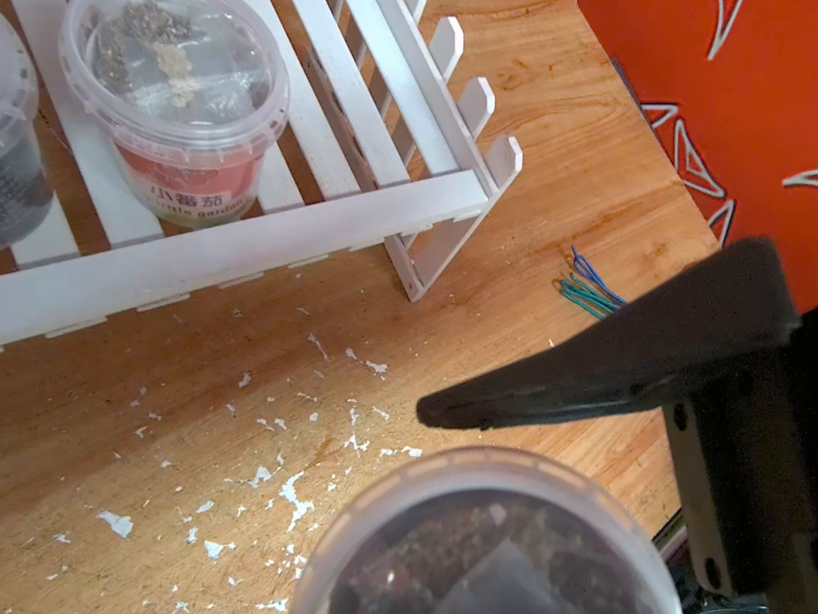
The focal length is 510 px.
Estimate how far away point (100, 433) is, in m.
0.30
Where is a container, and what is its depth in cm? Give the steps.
Pixel: (169, 50)
Endpoints: (106, 133), (271, 35)
Apparent size = √((271 − 106)² + (133 − 35)²) = 192 px
Real size ≈ 6.9 cm
Depth = focal length × real size / apparent size = 510 × 6.9 / 192 = 18.3 cm
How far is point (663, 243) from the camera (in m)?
0.57
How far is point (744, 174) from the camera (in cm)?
62.3
